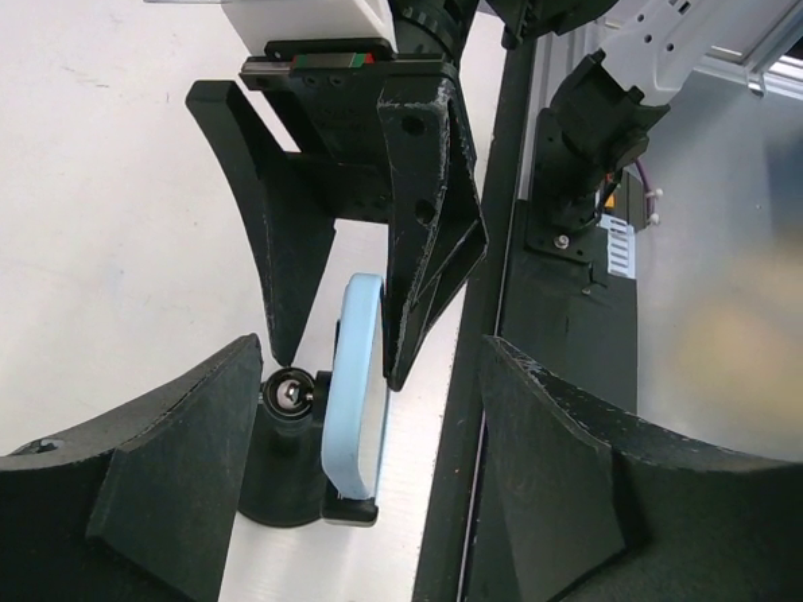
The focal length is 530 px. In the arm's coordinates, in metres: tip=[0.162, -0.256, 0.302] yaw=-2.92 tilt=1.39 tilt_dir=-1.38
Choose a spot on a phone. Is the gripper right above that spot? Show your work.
Phone: pixel (355, 395)
Where the gripper would land: (357, 381)
Offset right in the picture ~ -0.001 m
Offset up in the picture ~ -0.004 m
Picture right, in the arm's axes = (cos(yaw), sin(yaw)) = (cos(-2.92), sin(-2.92)) = (-0.976, -0.220)
Picture up, in the arm's axes = (-sin(yaw), cos(yaw)) = (0.220, -0.976)
Move = offset right * picture right + offset up * picture up = -0.001 * (-0.976, -0.220) + (-0.004) * (0.220, -0.976) = (0.000, 0.004) m
Goal = tip + move = (0.162, -0.256) + (0.000, 0.004) = (0.162, -0.252) m
Distance to move = sqrt(0.000**2 + 0.004**2) = 0.004 m
Lined up (within 0.02 m)? 0.004 < 0.02, so yes
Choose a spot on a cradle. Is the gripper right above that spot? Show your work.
Cradle: pixel (352, 507)
Where the gripper would land: (357, 381)
Offset right in the picture ~ 0.006 m
Offset up in the picture ~ -0.031 m
Picture right, in the arm's axes = (cos(yaw), sin(yaw)) = (cos(-2.92), sin(-2.92)) = (-0.976, -0.220)
Picture up, in the arm's axes = (-sin(yaw), cos(yaw)) = (0.220, -0.976)
Move = offset right * picture right + offset up * picture up = 0.006 * (-0.976, -0.220) + (-0.031) * (0.220, -0.976) = (-0.013, 0.029) m
Goal = tip + move = (0.162, -0.256) + (-0.013, 0.029) = (0.149, -0.227) m
Distance to move = sqrt((-0.013)**2 + 0.029**2) = 0.032 m
Lined up (within 0.02 m)? 0.032 >= 0.02, so no
